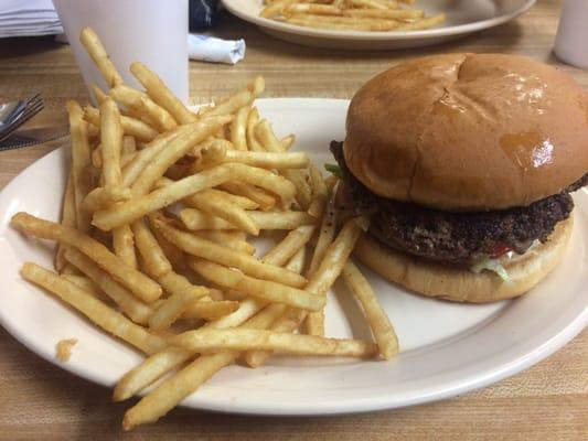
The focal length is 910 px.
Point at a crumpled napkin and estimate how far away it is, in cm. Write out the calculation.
Position in the image: (215, 49)
Endpoints: (188, 45), (244, 53)
Span in pixels = √((244 - 188)² + (53 - 45)²) = 57 px
Real span ≈ 4.5 cm
Distance = focal length × real span / span in pixels = 910 × 4.5 / 57 = 71.8 cm
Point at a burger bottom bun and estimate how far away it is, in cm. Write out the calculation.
Position in the image: (464, 278)
Endpoints: (363, 262), (562, 258)
Span in pixels = √((562 - 363)² + (262 - 258)²) = 199 px
Real span ≈ 10.0 cm
Distance = focal length × real span / span in pixels = 910 × 10.0 / 199 = 45.7 cm
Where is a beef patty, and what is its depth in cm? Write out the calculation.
Position in the image: (455, 225)
Endpoints: (353, 207), (565, 218)
Span in pixels = √((565 - 353)² + (218 - 207)²) = 212 px
Real span ≈ 10.4 cm
Distance = focal length × real span / span in pixels = 910 × 10.4 / 212 = 44.6 cm
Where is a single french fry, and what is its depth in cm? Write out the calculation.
Position in the image: (270, 342)
Endpoints: (173, 337), (376, 348)
Span in pixels = √((376 - 173)² + (348 - 337)²) = 203 px
Real span ≈ 8.9 cm
Distance = focal length × real span / span in pixels = 910 × 8.9 / 203 = 39.9 cm
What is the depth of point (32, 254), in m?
0.455
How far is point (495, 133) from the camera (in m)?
0.427
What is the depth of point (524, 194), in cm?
43.1
